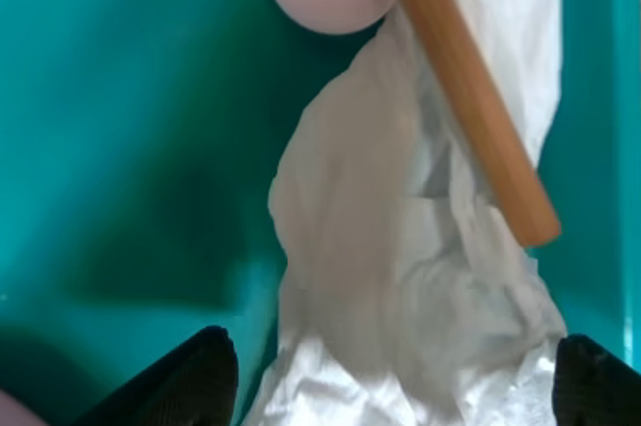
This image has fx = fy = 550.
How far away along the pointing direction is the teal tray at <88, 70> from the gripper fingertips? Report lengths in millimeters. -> About 18 millimeters.
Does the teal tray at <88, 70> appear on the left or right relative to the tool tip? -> Left.
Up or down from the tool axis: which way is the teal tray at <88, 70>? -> Up.
